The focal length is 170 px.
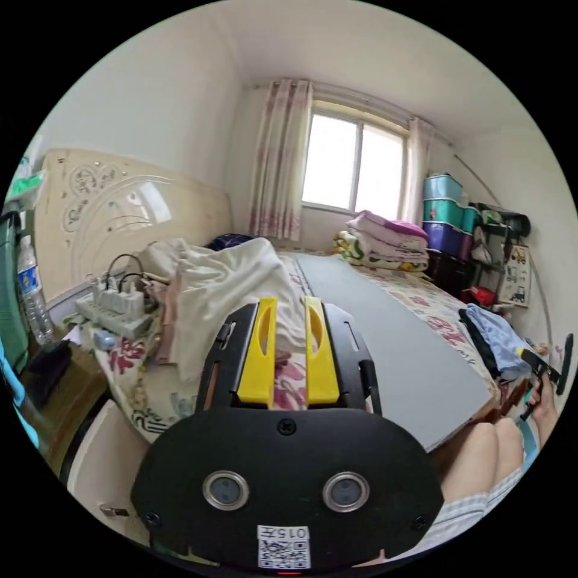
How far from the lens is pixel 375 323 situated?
24.14 inches

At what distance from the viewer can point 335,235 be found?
229.2cm

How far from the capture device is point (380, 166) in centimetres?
210.8

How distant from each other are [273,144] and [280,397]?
2.620 m

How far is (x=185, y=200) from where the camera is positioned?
1182 millimetres

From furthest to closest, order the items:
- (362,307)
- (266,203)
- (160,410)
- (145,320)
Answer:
(266,203), (362,307), (145,320), (160,410)

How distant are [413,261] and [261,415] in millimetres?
2140

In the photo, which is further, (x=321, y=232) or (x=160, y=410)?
(x=321, y=232)

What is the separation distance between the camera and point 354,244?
1.642m

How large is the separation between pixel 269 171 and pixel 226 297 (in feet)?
7.320

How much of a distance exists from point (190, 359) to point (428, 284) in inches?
82.87

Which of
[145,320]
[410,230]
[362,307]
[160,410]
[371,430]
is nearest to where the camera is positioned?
[371,430]

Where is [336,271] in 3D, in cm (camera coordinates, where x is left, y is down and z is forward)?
(-37.3, -17.7, 131.9)

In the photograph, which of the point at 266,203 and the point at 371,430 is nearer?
the point at 371,430

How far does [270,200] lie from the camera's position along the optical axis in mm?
2024

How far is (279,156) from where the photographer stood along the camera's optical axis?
5.929 ft

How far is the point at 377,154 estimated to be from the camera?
6.667 feet

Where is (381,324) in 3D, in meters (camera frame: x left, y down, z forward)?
(-0.358, 0.121, 0.604)

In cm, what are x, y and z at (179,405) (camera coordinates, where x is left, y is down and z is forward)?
(21.4, 21.4, 24.1)

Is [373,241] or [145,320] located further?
[373,241]

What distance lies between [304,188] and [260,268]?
2399mm

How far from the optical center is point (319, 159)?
82.66 inches

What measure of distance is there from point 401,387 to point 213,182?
247.0 centimetres
